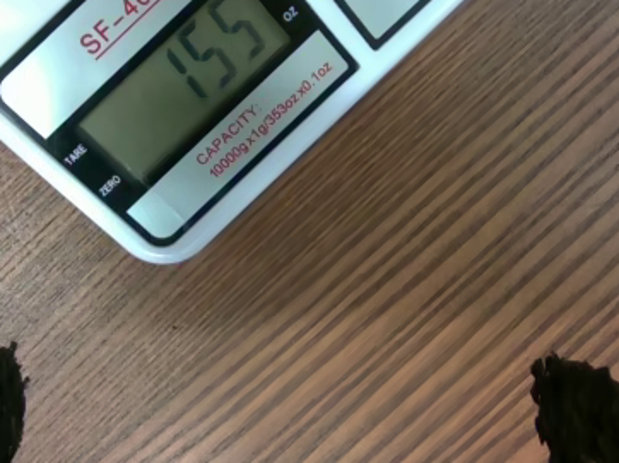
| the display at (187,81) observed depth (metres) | 0.13 |
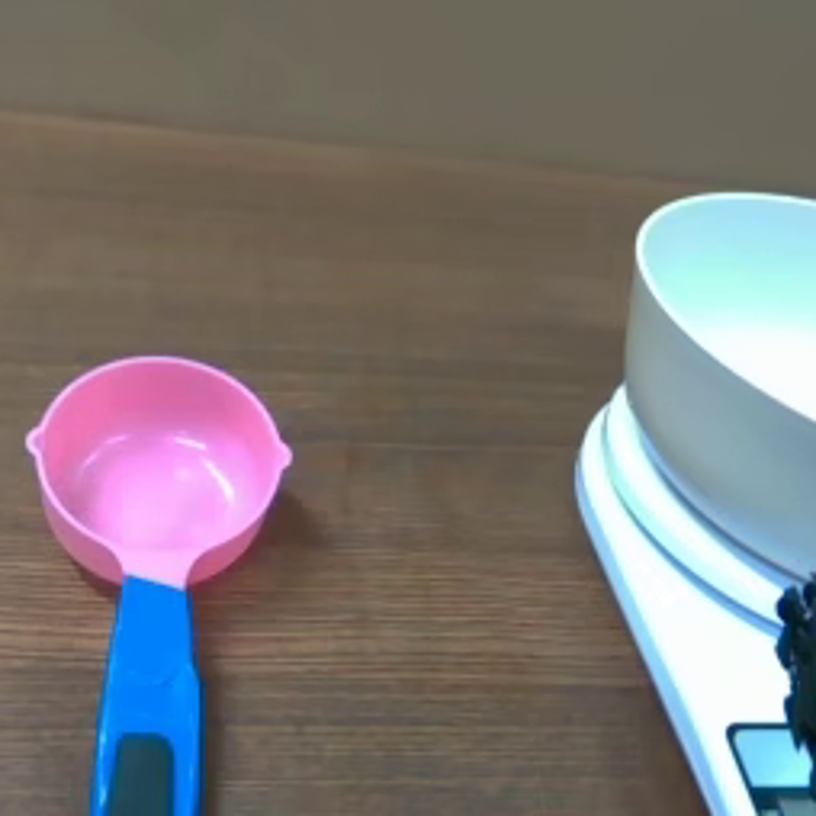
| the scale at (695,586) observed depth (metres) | 0.31 |
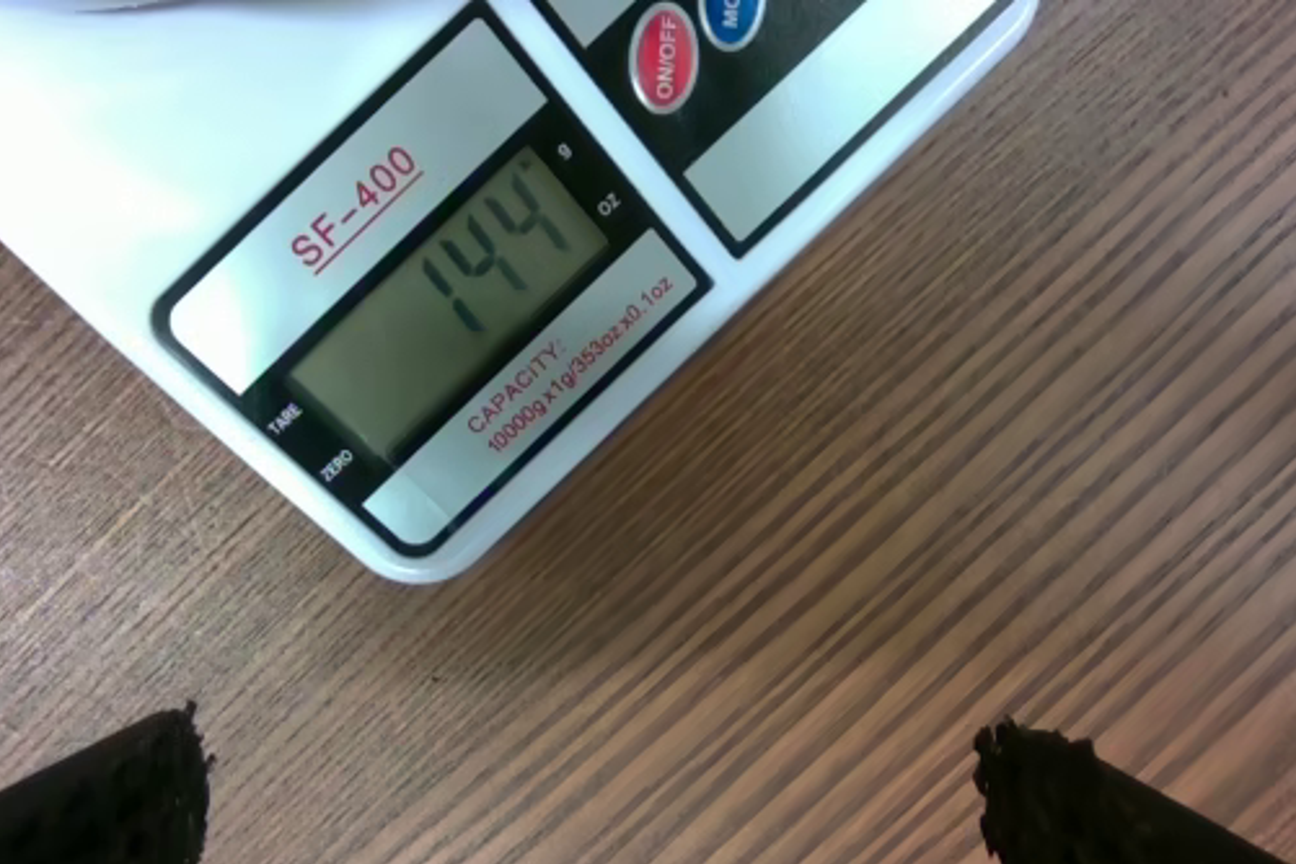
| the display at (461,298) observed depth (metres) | 0.13 |
